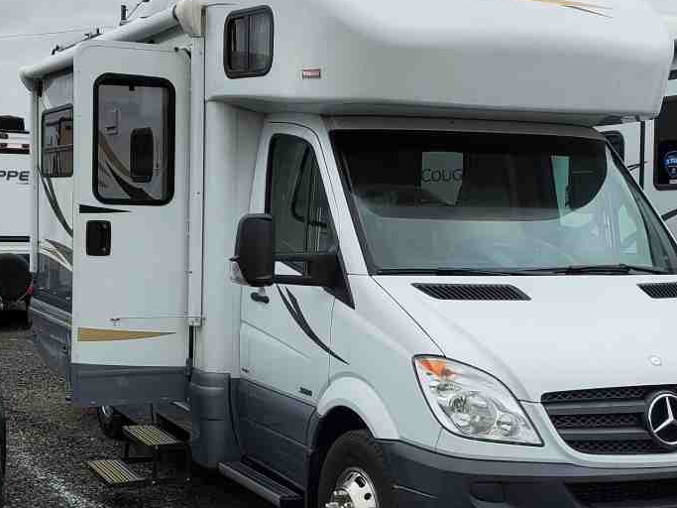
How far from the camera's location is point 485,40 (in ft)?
19.2

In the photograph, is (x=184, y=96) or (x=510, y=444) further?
(x=184, y=96)

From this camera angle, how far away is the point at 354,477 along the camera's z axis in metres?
5.41

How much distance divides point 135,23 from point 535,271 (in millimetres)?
3180

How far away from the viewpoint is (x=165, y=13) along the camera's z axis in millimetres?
7062

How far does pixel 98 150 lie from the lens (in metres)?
6.89

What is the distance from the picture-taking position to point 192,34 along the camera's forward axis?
22.4ft

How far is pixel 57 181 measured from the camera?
8527 millimetres

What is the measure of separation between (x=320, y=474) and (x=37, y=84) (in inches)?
179

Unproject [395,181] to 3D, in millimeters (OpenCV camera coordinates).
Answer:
(273, -345, 5942)

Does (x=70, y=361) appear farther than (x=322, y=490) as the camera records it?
Yes

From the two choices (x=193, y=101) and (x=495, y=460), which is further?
(x=193, y=101)

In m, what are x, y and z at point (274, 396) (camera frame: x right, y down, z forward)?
(-0.32, 0.71, 6.29)

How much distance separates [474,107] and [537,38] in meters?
0.45

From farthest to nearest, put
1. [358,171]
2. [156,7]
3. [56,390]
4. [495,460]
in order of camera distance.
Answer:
[56,390] → [156,7] → [358,171] → [495,460]

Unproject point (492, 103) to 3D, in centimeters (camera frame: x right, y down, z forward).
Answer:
(73, -71, 593)

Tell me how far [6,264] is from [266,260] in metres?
8.24

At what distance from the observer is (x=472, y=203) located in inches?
235

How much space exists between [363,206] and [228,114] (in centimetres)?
124

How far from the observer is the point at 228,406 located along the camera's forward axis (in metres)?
6.76

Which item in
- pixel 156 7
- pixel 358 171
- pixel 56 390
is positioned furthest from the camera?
pixel 56 390

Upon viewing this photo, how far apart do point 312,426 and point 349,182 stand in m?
1.15

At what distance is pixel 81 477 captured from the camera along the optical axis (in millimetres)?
7825
